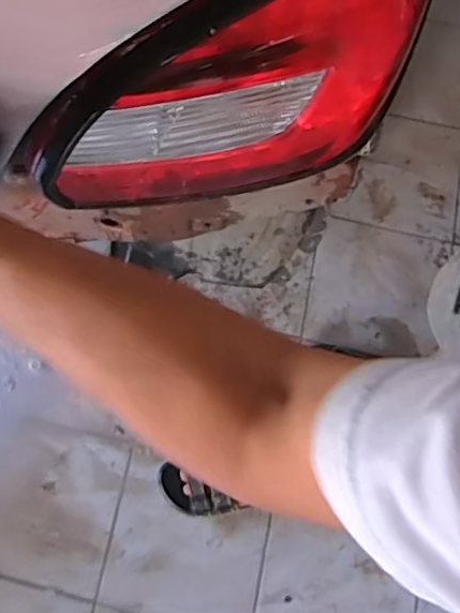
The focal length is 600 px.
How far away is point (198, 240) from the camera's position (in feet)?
3.070

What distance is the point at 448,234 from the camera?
1.424 m

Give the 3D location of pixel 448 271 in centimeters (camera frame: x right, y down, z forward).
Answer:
(30.2, -5.7, 90.9)

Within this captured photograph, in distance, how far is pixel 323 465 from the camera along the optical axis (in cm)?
25.8

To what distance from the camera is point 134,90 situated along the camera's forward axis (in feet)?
1.328

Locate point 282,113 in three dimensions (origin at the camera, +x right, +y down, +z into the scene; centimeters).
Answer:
(3.7, -15.1, 45.9)

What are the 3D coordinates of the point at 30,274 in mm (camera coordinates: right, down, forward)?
(-106, -18, 304)

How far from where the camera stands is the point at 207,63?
40.6 centimetres

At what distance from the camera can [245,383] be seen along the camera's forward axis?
30.9 cm

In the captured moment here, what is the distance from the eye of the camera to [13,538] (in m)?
1.188

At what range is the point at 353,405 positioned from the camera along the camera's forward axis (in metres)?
0.251

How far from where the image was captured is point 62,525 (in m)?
1.207
